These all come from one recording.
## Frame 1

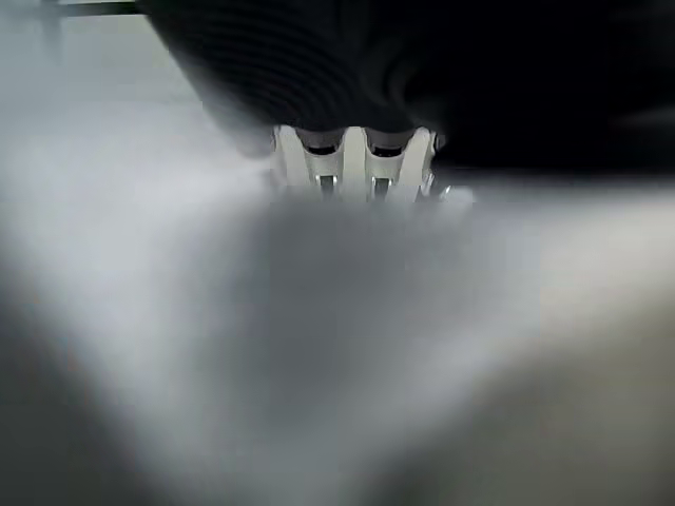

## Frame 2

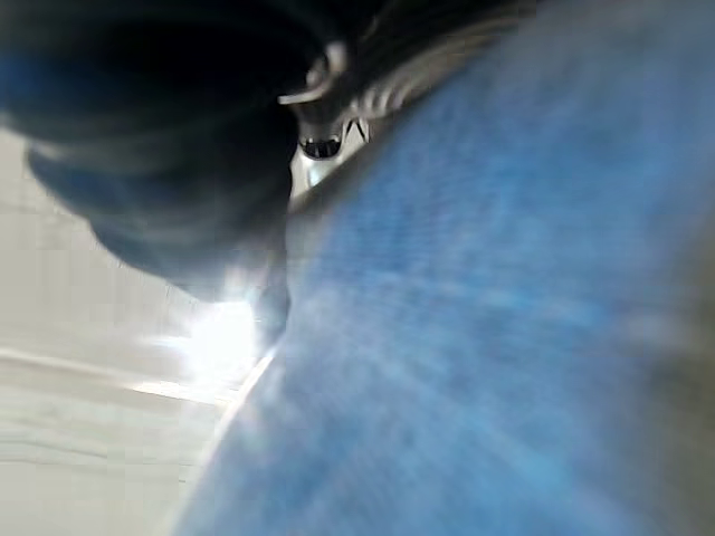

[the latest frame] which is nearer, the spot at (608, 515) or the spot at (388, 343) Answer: the spot at (608, 515)
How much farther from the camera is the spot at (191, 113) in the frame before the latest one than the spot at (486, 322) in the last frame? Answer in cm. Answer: 12.7 centimetres
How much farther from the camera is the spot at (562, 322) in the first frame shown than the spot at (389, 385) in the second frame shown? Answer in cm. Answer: 10.6 centimetres
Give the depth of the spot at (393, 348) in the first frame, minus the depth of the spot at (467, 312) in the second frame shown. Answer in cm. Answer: 10.6 centimetres
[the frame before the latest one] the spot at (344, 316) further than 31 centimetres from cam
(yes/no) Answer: no
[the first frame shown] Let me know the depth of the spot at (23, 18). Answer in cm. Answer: 19.1 centimetres
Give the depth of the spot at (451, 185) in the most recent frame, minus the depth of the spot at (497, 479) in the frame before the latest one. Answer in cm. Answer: -8.8 centimetres
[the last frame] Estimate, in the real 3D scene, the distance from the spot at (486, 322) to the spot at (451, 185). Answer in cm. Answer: 2.8 centimetres
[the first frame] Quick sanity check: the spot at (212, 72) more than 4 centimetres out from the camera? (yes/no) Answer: yes
